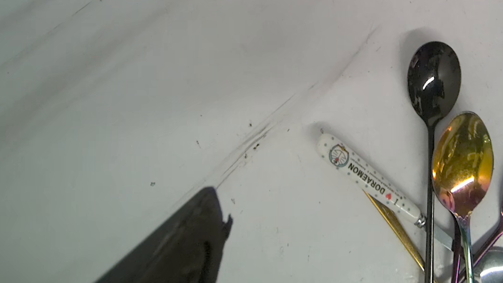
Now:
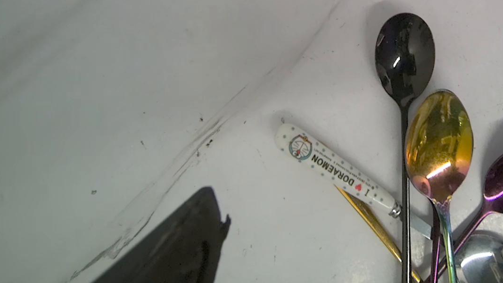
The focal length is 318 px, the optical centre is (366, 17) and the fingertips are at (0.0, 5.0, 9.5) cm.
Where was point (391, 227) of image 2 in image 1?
[415, 237]
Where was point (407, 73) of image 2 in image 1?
[435, 95]
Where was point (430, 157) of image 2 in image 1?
[455, 172]
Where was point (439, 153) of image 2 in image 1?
[462, 170]
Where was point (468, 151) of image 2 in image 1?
[489, 170]
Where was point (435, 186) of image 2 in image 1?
[457, 200]
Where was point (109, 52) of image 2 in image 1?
[175, 59]
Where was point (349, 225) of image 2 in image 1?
[376, 232]
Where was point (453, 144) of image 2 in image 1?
[477, 161]
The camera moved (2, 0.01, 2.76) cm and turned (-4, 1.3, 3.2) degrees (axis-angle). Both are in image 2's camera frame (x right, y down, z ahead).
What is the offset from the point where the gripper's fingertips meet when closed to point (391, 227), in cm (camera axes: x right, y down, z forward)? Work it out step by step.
Same point in image 1: (415, 237)
Lens distortion: small
Without the rotation = (415, 237) rotated by (4, -1.3, -3.2) degrees = (417, 202)
Disparity in x = 417 − 391 = 26 px
Pixels from centre = 417 − 366 = 51 px
Depth = (focal length × move right − pixels from centre × move ahead) / disparity = (318 × 2 − 51 × 2.76) / 26 = (636 − 140.76) / 26 = 495.24 / 26 = 19.0 cm
Right of the camera ≈ 1.5 cm
Down from the camera ≈ 11.8 cm
From the fingertips = (right, down, depth) − fingertips = (1.5, 11.8, 19.0) − (0.0, 5.0, 9.5) = (1.5, 6.8, 9.5) cm
Would closing now pinch that exact spot? no
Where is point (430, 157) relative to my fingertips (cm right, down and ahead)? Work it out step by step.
Same point in image 1: (455, 172)
Lens distortion: small
Without the rotation = (455, 172) rotated by (4, -1.3, -3.2) degrees = (452, 140)
Disparity in x = 452 − 430 = 22 px
Pixels from centre = 452 − 366 = 86 px
Depth = (focal length × move right − pixels from centre × move ahead) / disparity = (318 × 2 − 86 × 2.76) / 22 = (636 − 237.36) / 22 = 398.64 / 22 = 18.1 cm
Right of the camera ≈ 3.6 cm
Down from the camera ≈ 7.5 cm
From the fingertips = (right, down, depth) − fingertips = (3.6, 7.5, 18.1) − (0.0, 5.0, 9.5) = (3.6, 2.5, 8.6) cm
Would closing now pinch that exact spot? no
